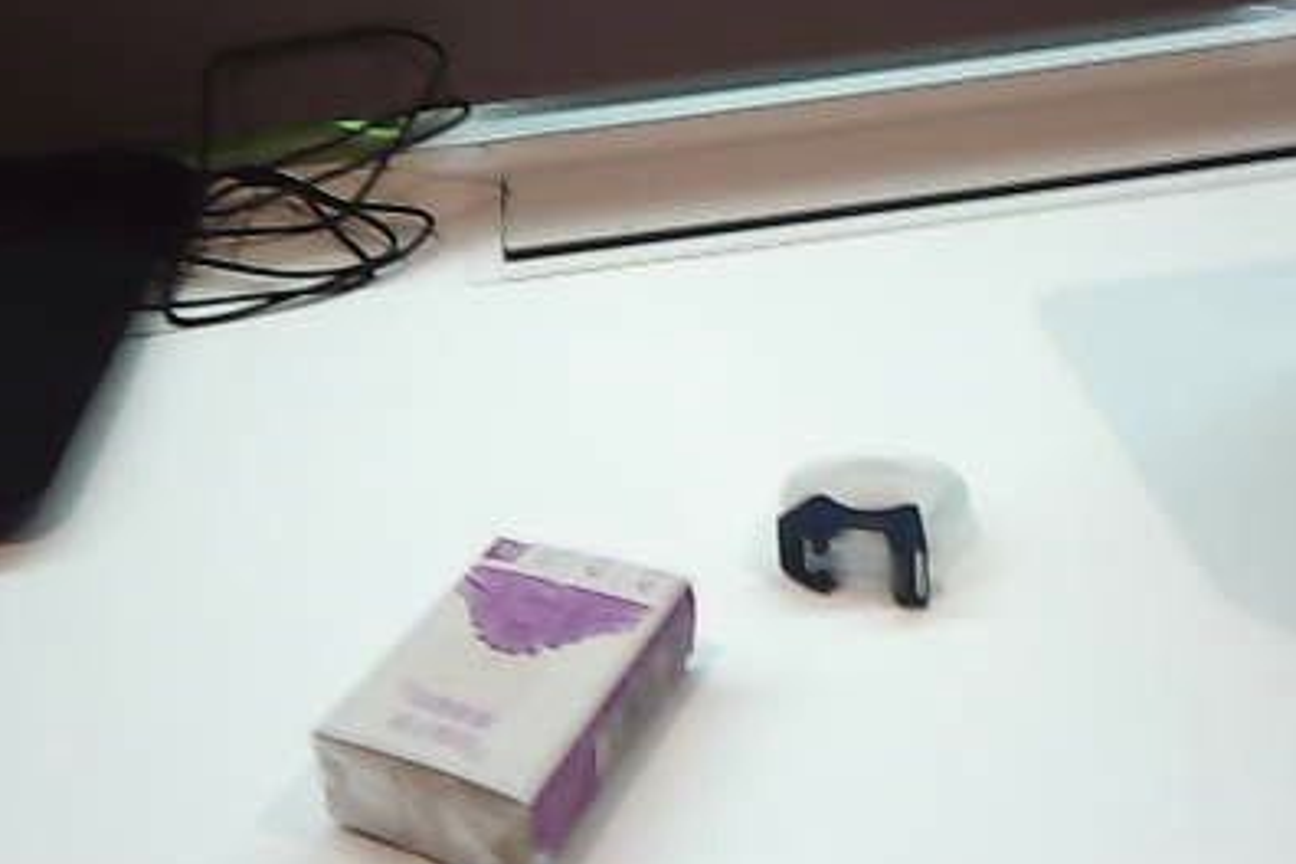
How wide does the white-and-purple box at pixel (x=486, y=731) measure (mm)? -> 55 millimeters
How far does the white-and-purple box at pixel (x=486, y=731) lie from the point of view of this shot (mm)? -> 300 millimeters
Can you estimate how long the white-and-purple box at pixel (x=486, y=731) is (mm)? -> 77 millimeters
